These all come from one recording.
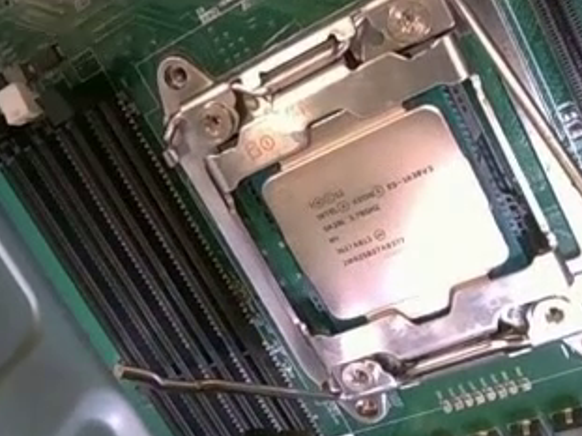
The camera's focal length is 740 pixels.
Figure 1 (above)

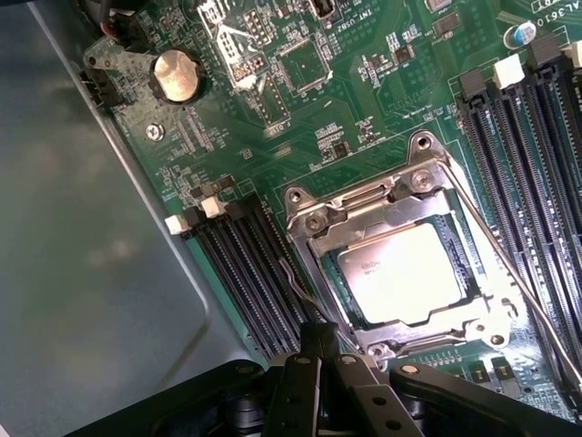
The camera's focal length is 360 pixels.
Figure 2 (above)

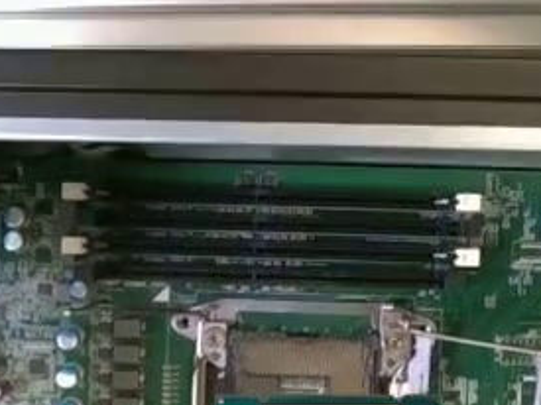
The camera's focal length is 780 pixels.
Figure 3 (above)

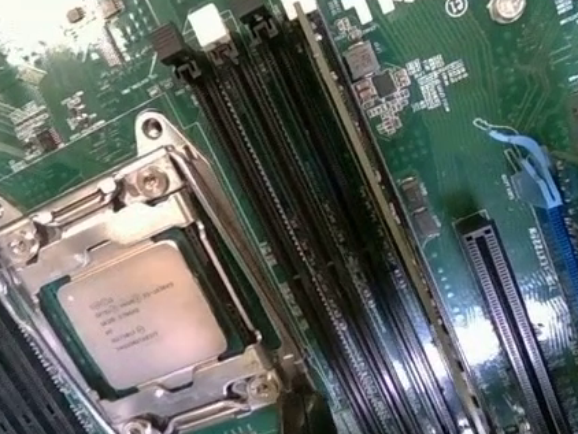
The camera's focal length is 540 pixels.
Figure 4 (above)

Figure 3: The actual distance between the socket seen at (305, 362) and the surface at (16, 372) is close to 5 in.
